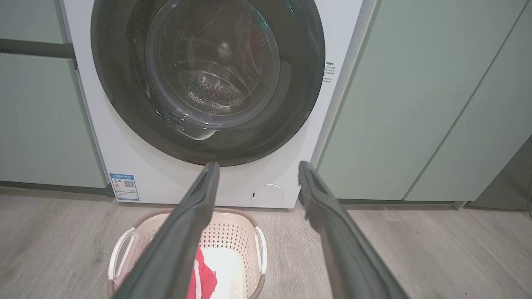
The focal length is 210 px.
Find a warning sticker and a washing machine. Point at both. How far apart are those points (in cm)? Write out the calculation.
Warning sticker: pixel (122, 181), depth ≈ 60.8 cm
Washing machine: pixel (209, 72), depth ≈ 49.5 cm
Offset across the image ≈ 41.3 cm
Depth offset = 60.8 - 49.5 = 11.3 cm
Total distance = sqrt(offset across the image^2 + depth offset^2) = sqrt(41.3^2 + 11.3^2) = 42.8 cm
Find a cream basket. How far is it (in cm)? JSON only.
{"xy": [231, 241], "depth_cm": 57.8}
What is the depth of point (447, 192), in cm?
83.7
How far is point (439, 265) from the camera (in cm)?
66.8
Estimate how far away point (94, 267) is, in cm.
50.2
